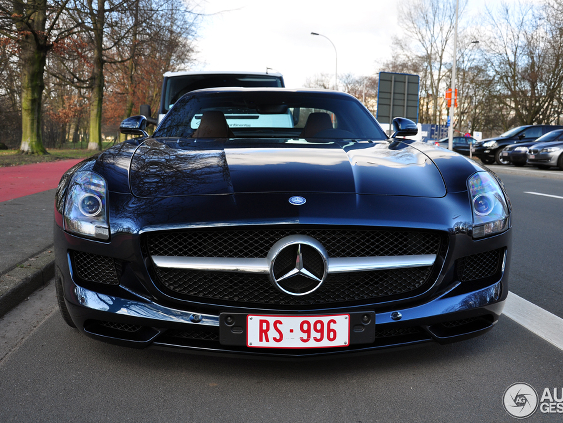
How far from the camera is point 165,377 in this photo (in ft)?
7.90

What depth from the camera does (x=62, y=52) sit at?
63.3 feet

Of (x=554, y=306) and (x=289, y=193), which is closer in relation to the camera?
(x=289, y=193)

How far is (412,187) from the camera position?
8.38ft

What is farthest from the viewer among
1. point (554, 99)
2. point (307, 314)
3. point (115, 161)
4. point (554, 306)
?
point (554, 99)

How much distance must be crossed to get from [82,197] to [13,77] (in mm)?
33080

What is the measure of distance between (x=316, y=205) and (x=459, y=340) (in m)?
0.88

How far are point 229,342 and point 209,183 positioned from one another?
73 cm

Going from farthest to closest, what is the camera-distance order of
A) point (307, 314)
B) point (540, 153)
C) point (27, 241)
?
point (540, 153) > point (27, 241) > point (307, 314)

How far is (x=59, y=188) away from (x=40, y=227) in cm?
315

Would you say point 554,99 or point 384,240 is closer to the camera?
point 384,240

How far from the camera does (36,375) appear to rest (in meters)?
2.44

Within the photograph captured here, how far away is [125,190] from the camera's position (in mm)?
2470

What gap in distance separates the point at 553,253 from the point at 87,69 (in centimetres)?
3604

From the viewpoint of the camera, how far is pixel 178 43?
23334mm

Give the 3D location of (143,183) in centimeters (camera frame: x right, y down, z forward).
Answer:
(-64, -13, 252)

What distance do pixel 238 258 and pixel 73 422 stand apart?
2.87 feet

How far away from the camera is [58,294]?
2.57m

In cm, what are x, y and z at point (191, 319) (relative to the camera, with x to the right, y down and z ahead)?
(-37, 44, 223)

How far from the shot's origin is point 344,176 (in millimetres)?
2599

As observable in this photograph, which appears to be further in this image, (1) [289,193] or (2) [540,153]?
(2) [540,153]

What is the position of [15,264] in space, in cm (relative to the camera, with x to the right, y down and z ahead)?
(-197, 39, 401)

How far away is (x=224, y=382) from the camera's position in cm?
237
